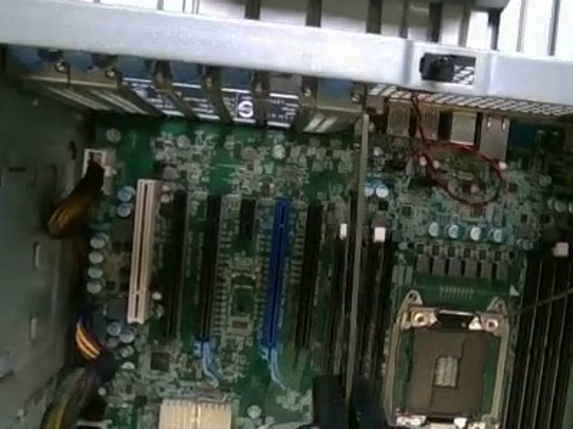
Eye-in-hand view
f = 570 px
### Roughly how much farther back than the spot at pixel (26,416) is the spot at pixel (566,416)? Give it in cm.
7.0

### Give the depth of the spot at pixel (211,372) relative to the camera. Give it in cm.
35.4

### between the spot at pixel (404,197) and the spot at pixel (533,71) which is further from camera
spot at pixel (404,197)

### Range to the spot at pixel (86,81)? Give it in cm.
23.6

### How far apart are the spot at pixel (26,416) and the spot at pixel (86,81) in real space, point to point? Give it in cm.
18.2

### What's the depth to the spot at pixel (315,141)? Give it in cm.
35.2

